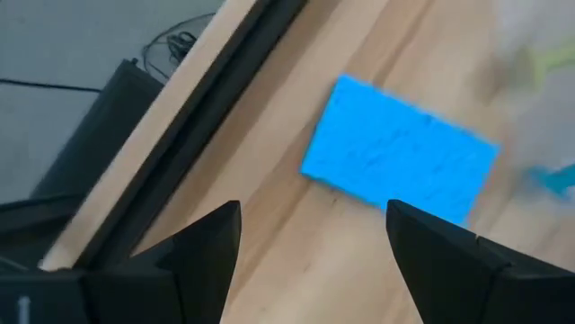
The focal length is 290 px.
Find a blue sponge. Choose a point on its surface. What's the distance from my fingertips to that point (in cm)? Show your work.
Where the fingertips would meet: pixel (316, 215), depth ~ 11.0 cm
Blue sponge: pixel (388, 153), depth ~ 16.8 cm
Forward = object depth - fingertip depth = 16.8 - 11.0 = 5.8 cm
Right of the fingertips ~ 4.7 cm
Down from the fingertips ~ -2.6 cm
Distance = sqrt(forward**2 + right**2 + down**2) = sqrt(5.8**2 + 4.7**2 + (-2.6)**2) = 7.9 cm
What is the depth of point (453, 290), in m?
0.070
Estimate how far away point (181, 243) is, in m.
0.072
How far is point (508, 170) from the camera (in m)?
0.186
